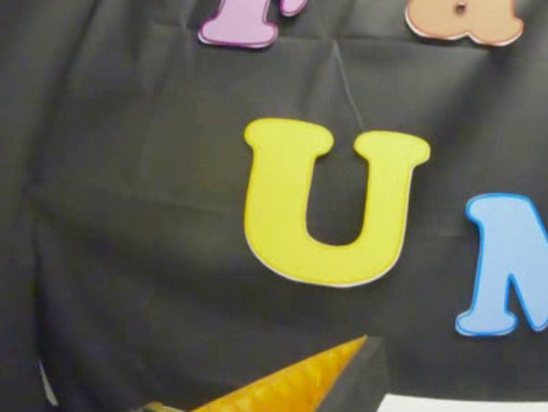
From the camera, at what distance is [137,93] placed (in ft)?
2.901

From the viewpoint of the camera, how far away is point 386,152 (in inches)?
30.29

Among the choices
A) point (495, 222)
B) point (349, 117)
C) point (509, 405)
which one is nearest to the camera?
point (509, 405)

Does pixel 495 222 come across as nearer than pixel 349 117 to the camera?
Yes

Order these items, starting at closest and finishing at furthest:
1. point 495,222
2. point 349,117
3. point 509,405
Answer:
1. point 509,405
2. point 495,222
3. point 349,117

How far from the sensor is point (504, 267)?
27.42 inches

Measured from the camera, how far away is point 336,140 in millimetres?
806

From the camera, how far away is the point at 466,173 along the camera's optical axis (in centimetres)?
73.8

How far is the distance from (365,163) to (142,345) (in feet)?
2.039

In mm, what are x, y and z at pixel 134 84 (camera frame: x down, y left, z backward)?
(-265, 322, -887)

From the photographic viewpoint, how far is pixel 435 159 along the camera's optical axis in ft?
2.486

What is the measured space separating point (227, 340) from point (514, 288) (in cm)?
54.7

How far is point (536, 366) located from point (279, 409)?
78.1 centimetres

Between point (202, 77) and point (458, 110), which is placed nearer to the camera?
point (458, 110)

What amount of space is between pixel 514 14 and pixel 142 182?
87.9 cm

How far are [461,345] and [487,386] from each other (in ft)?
0.367

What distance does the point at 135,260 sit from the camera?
0.847 m

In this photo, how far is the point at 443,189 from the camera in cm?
74.8

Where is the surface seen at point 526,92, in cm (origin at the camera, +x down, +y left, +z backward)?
(-25.3, -48.5, -72.1)

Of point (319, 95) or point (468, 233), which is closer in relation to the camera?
point (468, 233)

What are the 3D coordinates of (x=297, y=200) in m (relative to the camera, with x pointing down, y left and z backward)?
(-0.011, -0.042, -0.799)

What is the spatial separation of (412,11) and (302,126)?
1.198ft

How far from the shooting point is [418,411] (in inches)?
23.18
